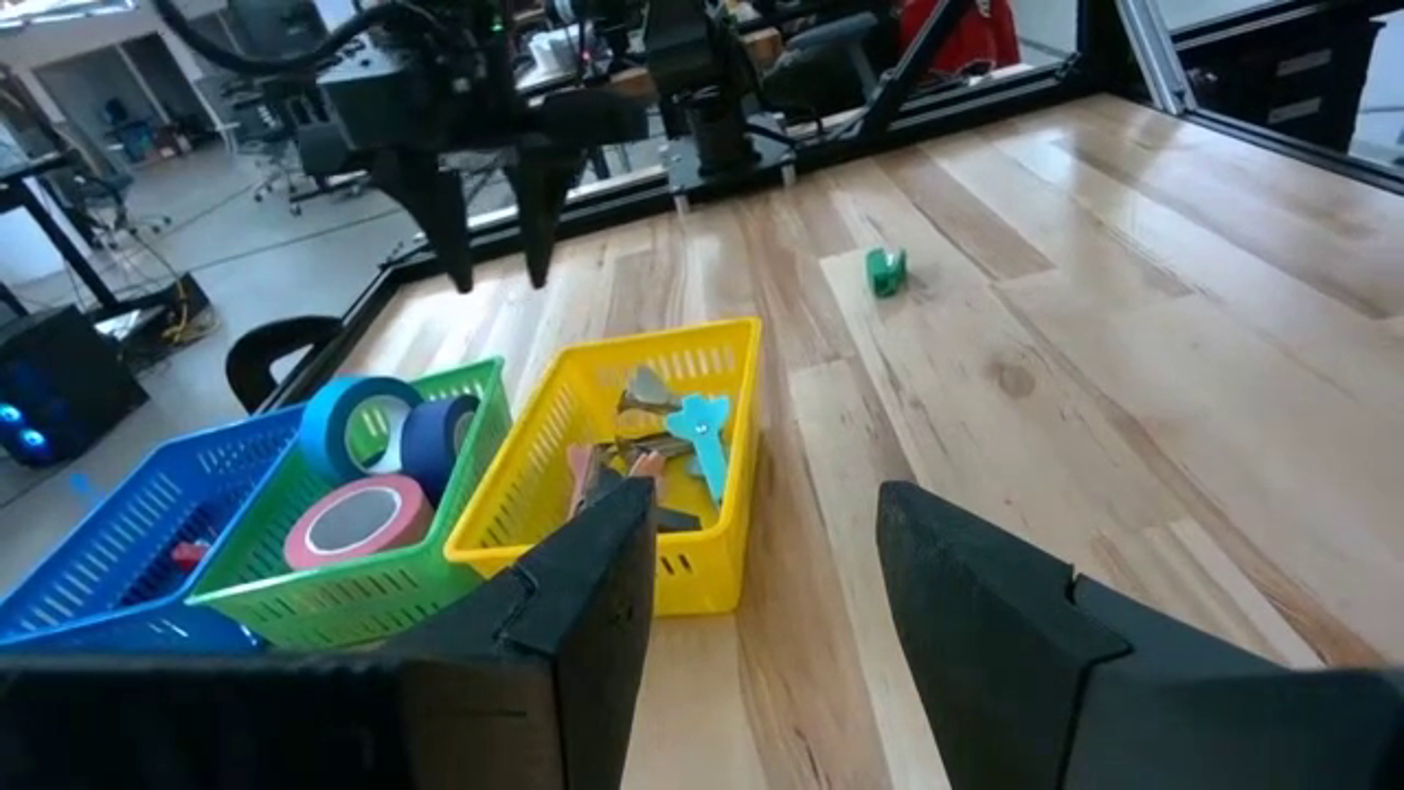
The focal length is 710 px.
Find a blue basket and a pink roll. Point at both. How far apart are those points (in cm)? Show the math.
Blue basket: at (115, 622), depth ≈ 29.4 cm
Pink roll: at (367, 518), depth ≈ 32.0 cm
Gap across the image ≈ 10.2 cm
Depth gap = 32.0 - 29.4 = 2.6 cm
Straight-line distance = √(gap across the image² + depth gap²) = √(10.2² + 2.6²) = 10.5 cm
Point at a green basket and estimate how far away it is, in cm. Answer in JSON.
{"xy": [343, 604], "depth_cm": 29.4}
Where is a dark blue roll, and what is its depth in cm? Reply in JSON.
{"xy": [442, 418], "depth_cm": 35.4}
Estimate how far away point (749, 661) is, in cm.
26.5
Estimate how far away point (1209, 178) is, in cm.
48.2
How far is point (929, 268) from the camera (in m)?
0.481
